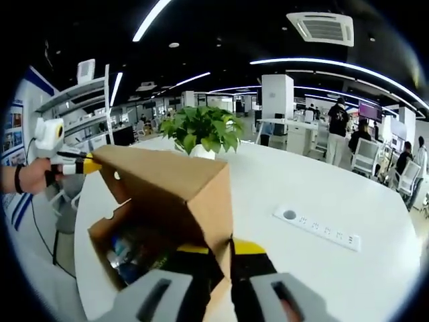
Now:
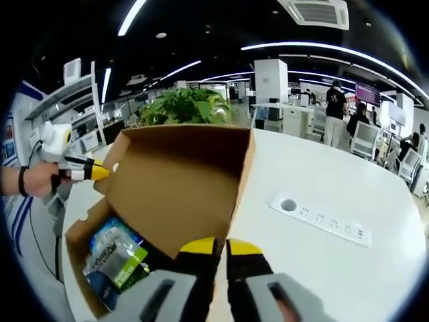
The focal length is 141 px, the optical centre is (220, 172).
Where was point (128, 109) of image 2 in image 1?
[135, 114]
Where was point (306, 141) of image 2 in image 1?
[307, 159]
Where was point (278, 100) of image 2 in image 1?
[283, 115]
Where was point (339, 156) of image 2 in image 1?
[338, 174]
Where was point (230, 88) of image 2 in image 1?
[237, 101]
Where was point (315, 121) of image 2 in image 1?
[318, 138]
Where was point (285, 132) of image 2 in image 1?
[289, 149]
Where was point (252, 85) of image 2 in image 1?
[258, 99]
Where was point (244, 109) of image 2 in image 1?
[250, 123]
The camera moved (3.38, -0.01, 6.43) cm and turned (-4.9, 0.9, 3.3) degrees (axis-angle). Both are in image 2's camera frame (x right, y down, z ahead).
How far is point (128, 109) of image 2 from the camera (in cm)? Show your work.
Same point in image 1: (135, 114)
Lens distortion: too large to triangulate
Estimated depth ≈ 474.5 cm
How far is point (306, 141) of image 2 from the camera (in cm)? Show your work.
Same point in image 1: (307, 159)
Lens distortion: too large to triangulate
Estimated depth ≈ 67.8 cm
